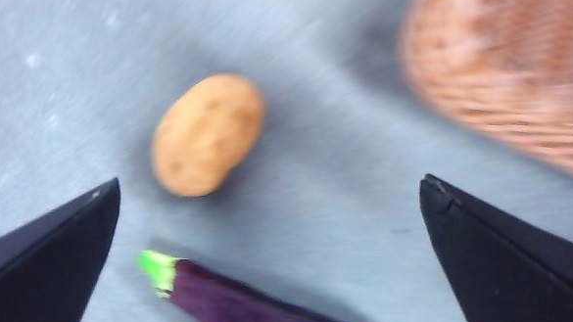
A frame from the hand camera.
> Is the target, the brown potato, left or right of where the fingers are? Answer in a sentence.
From the hand's current position, the brown potato is to the left.
> Lateral offset, tool tip to the purple eggplant, in m? Answer in a sentence.
For the fingers to line up with the purple eggplant, the hand should shift 0.025 meters left.
> In the wrist camera image, does the gripper need to move up or down to point straight at the purple eggplant? Answer in a sentence.
Aiming the end effector at the purple eggplant requires, in the camera image, a move down.
> What depth does the camera see the brown potato at, in m? Answer in a sentence.
Judging by eye, the brown potato is 0.299 meters from the camera.
> how far do I still have to push forward to be even with the purple eggplant
I need it in m. Answer in a sentence.
The along-axis distance from the fingertips to the purple eggplant works out to 0.095 meters.
